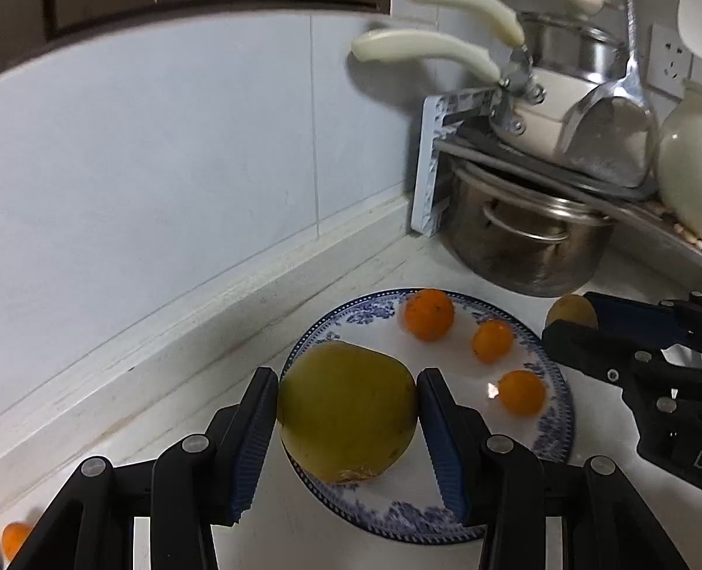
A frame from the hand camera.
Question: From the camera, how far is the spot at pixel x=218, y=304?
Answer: 252 millimetres.

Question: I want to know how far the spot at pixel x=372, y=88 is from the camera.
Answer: 282 millimetres.

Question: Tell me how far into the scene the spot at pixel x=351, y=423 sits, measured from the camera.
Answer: 93 millimetres.

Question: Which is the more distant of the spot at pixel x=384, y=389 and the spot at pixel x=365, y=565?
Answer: The spot at pixel x=365, y=565.

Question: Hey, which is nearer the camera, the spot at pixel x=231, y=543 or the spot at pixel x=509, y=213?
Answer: The spot at pixel x=231, y=543.

